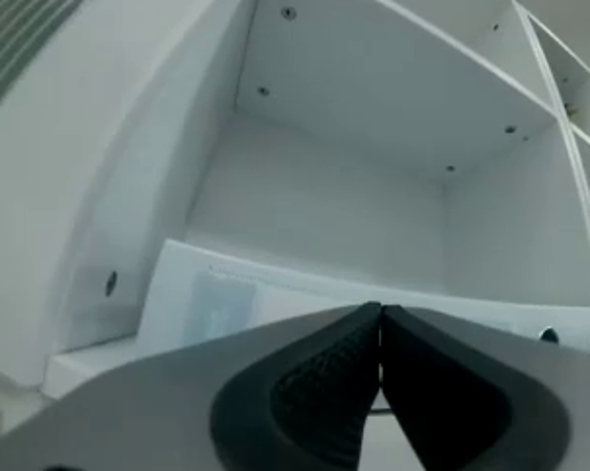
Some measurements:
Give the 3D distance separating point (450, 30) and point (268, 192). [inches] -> 18.8
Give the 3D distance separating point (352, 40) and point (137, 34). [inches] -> 8.2
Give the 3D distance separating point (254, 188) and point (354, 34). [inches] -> 8.7
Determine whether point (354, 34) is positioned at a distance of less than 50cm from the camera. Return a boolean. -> True
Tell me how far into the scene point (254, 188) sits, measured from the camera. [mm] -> 381
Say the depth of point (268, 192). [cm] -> 38.4
